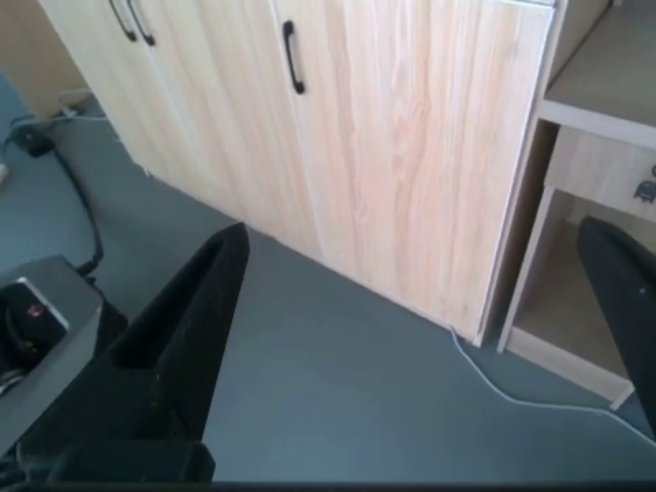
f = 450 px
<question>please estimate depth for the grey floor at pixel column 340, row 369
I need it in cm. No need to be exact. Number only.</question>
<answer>102</answer>
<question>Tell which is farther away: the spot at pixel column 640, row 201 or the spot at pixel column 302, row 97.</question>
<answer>spot at pixel column 302, row 97</answer>
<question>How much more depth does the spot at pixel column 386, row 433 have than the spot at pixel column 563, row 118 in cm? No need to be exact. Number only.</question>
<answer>39</answer>
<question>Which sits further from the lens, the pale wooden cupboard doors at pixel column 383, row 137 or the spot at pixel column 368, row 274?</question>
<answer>spot at pixel column 368, row 274</answer>
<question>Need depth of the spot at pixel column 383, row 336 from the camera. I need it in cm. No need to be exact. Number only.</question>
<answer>106</answer>
